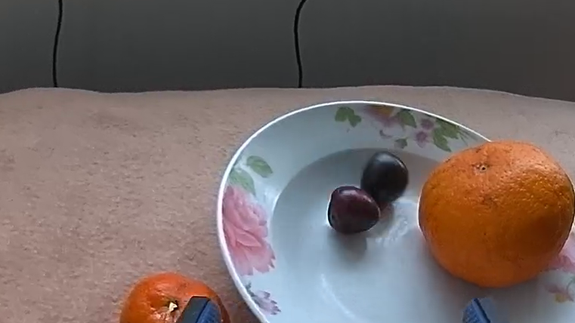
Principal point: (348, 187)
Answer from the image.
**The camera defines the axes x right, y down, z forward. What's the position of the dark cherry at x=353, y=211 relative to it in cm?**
(0.5, 1.3, 21.9)

